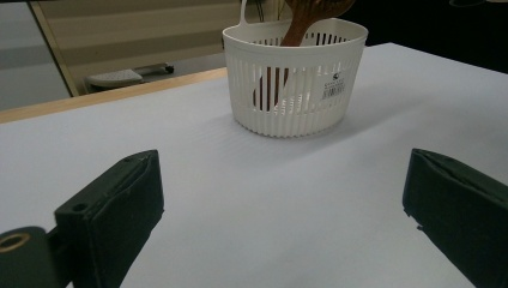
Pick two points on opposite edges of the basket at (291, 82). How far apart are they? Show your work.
Physical size ≈ 13.6 cm
Edge pixels: (227, 61), (351, 87)
Apparent size = √((351 - 227)² + (87 - 61)²) = 127 px
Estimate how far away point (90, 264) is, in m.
0.056
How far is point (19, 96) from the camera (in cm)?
109.5
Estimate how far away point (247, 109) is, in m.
0.284
